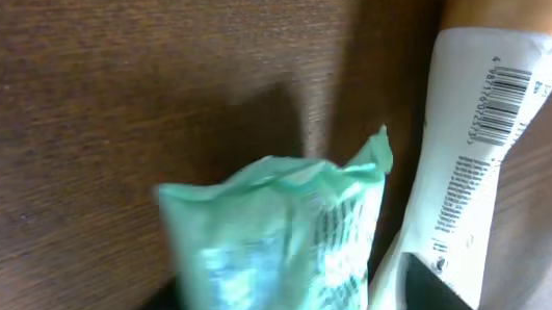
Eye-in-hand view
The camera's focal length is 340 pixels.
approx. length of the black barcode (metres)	0.026
